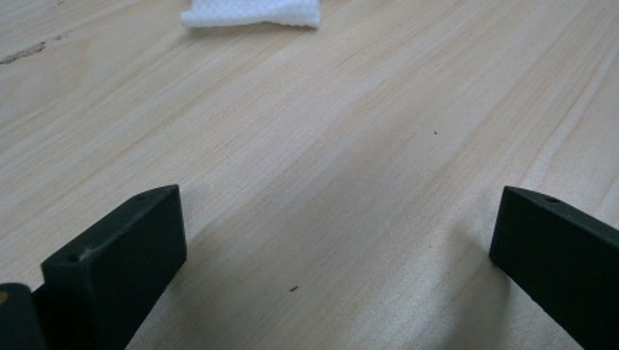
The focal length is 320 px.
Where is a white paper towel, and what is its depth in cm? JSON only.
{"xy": [199, 16], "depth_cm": 13.0}
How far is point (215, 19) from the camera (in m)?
0.13
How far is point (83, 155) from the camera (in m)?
0.11
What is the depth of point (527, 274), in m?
0.07
